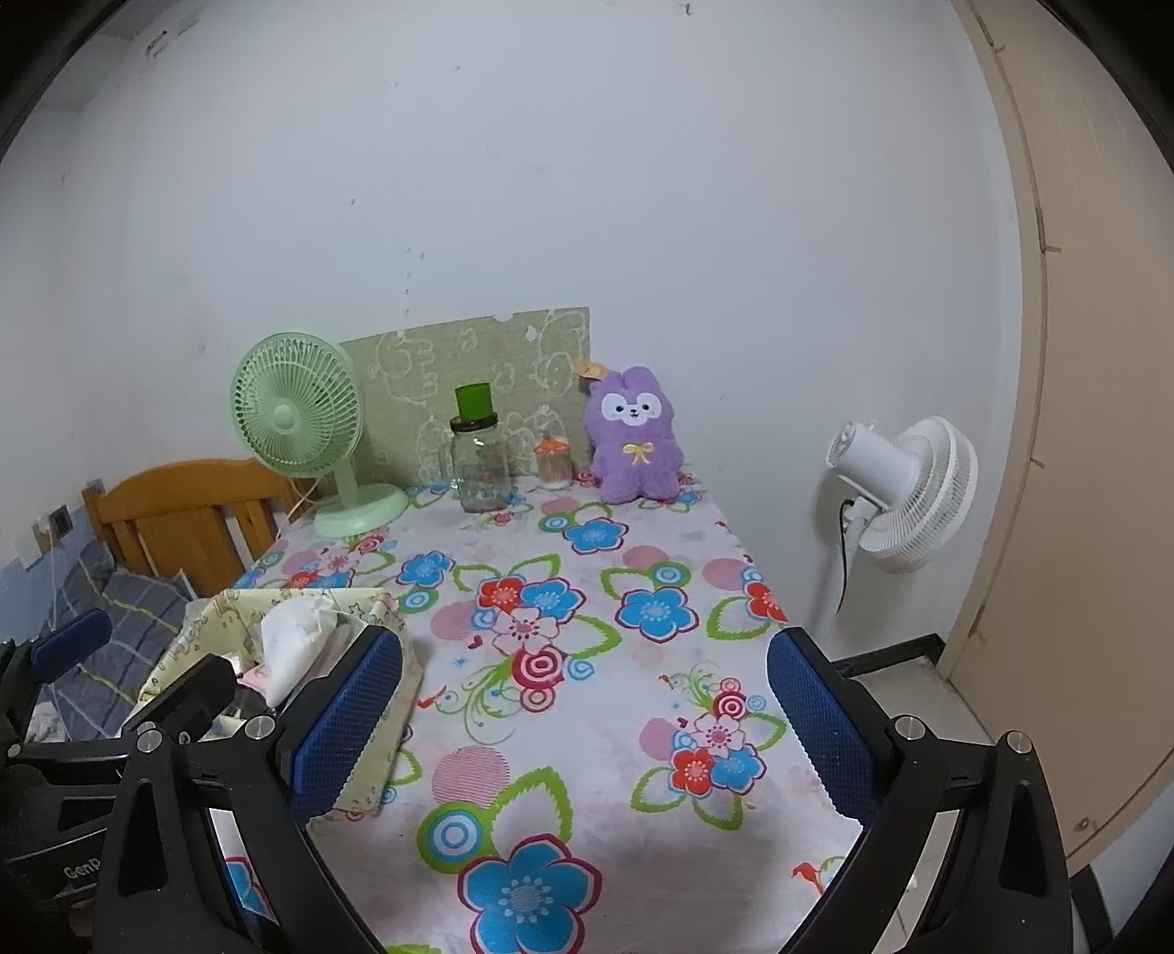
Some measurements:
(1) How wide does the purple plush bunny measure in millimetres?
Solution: 121
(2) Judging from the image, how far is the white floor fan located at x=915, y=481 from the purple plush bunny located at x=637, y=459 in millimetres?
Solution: 474
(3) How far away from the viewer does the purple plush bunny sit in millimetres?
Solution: 644
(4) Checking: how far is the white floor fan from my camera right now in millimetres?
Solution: 602
